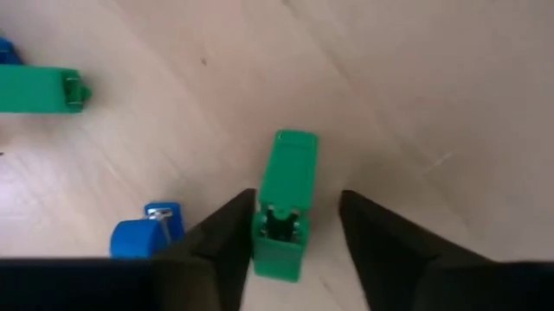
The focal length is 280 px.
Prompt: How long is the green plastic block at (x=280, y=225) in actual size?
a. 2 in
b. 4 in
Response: a

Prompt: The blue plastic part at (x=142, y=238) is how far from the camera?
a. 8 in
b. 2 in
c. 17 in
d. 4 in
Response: d

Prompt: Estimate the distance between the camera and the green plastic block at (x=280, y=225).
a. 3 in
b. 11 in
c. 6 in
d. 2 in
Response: a

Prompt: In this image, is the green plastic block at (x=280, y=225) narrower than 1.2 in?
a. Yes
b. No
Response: a

